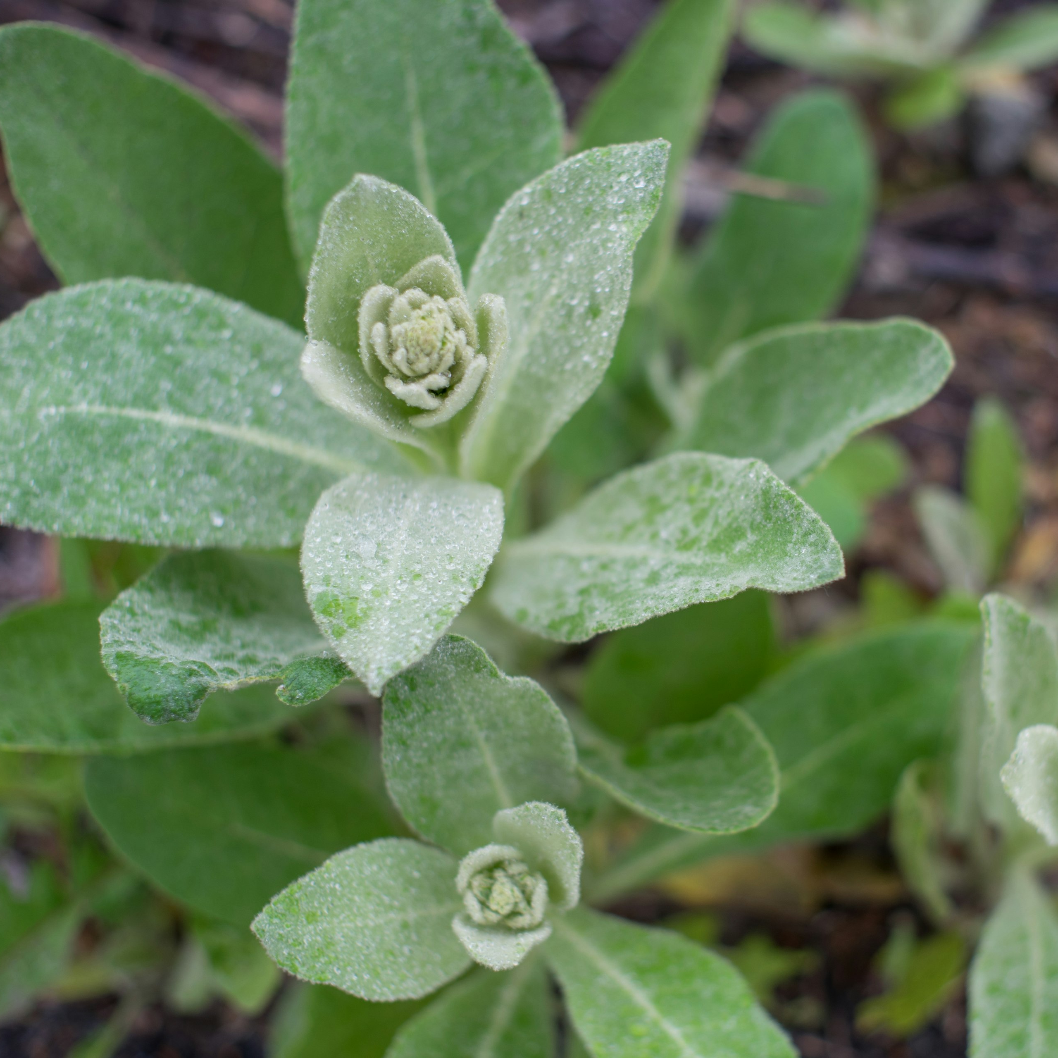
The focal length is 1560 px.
**Question:** Can you estimate how long the central leaf rosette at (x=516, y=884) is?
**Answer:** 3.1 cm

**Question:** Tell me if the central leaf rosette at (x=516, y=884) would slide into a 1 cm opening without touching the sides.
**Answer:** Nope

**Question:** What is the depth value of the central leaf rosette at (x=516, y=884)?
**Answer:** 28.4 cm

